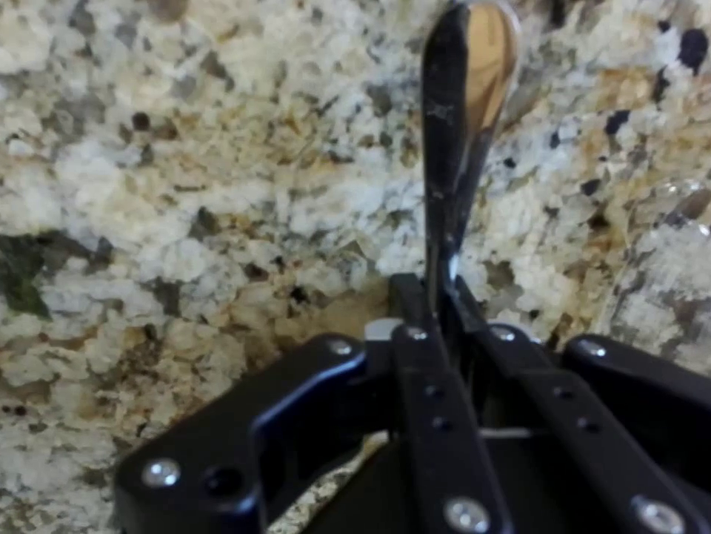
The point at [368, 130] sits 15.0 centimetres from the camera.
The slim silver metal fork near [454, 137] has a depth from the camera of 13.2 centimetres.
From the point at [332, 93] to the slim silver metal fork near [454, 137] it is 3.6 centimetres.
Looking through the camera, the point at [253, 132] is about 14.5 centimetres away.
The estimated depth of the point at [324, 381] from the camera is 10.9 centimetres.
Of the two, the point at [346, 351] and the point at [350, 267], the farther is the point at [350, 267].
